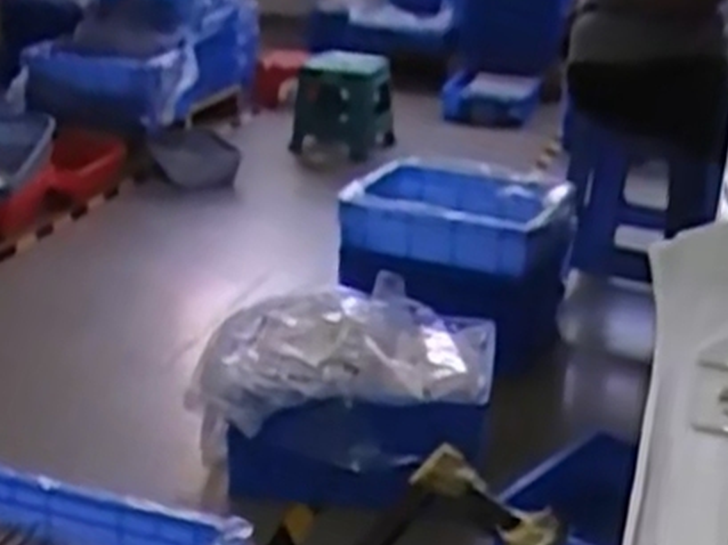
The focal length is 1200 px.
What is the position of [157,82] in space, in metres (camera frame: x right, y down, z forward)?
(-0.490, -0.450, 2.851)

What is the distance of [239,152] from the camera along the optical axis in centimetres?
287.6

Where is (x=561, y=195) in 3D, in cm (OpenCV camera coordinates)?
(35.5, -13.9, 213.2)

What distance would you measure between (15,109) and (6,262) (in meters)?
0.347

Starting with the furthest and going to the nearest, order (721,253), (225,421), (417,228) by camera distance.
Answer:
(417,228)
(225,421)
(721,253)

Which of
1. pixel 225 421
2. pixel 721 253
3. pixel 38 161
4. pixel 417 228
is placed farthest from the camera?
pixel 38 161

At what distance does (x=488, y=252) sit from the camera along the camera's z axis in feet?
6.798

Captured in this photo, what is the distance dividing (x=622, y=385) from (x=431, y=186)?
56.8 centimetres

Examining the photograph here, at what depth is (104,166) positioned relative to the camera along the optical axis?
284.9 cm

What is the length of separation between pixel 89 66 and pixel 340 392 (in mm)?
1365

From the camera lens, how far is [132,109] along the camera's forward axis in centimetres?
285.3

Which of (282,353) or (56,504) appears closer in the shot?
(56,504)

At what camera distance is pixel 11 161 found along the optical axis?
96.04 inches

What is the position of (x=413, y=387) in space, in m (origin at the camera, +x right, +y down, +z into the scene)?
(0.073, 0.168, 1.757)

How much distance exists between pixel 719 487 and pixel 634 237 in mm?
1902

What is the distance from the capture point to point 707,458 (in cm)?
60.7

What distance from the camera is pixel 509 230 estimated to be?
6.689 feet

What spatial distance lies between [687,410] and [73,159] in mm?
2377

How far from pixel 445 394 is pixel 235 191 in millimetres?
1241

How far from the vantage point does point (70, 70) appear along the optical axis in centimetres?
277.1

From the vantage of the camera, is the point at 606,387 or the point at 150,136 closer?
the point at 606,387

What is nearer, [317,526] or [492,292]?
[317,526]

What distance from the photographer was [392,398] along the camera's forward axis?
171.3 centimetres
